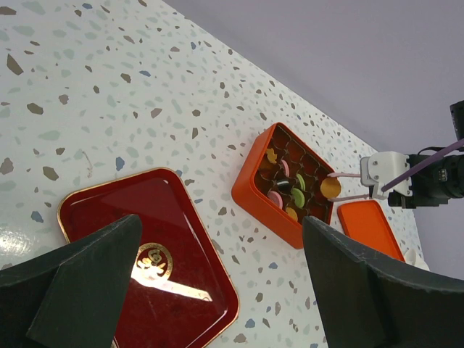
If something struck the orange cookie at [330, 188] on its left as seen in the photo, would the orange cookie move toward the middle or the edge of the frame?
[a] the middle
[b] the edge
[b] the edge
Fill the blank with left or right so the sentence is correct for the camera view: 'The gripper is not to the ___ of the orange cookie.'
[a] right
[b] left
[a] right
